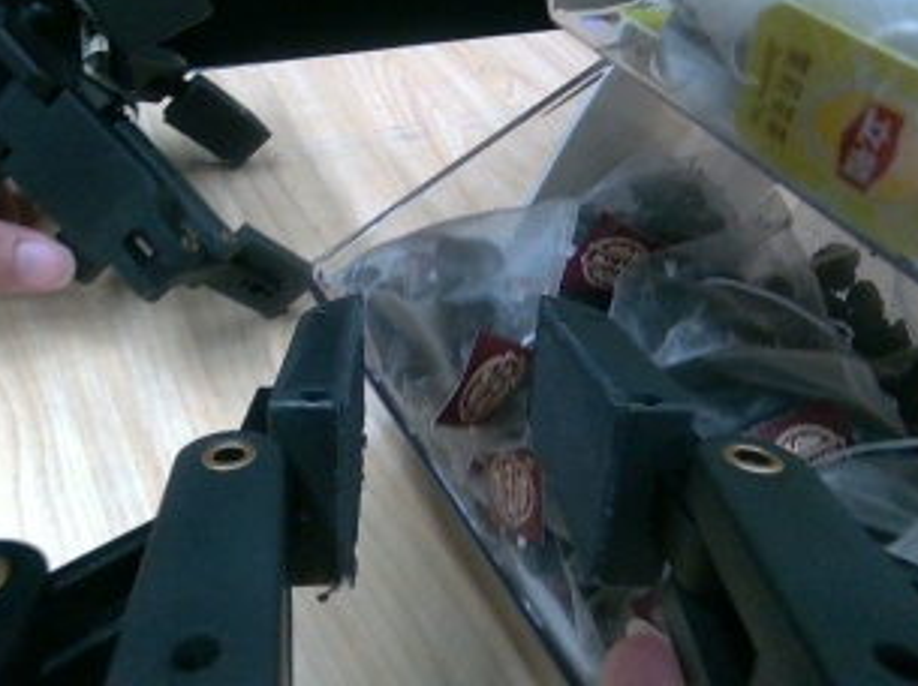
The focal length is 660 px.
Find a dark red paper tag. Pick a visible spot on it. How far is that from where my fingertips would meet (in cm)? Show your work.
Where the fingertips would meet: pixel (435, 362), depth ≈ 11.2 cm
Dark red paper tag: pixel (498, 362), depth ≈ 14.3 cm
Forward = object depth - fingertip depth = 14.3 - 11.2 = 3.1 cm
Right of the fingertips ≈ 1.6 cm
Down from the fingertips ≈ 0.2 cm
Distance = sqrt(forward^2 + right^2 + down^2) = sqrt(3.1^2 + 1.6^2 + 0.2^2) = 3.5 cm
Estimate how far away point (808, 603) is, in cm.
5.1
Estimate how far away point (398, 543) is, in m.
0.189
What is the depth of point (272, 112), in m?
0.323
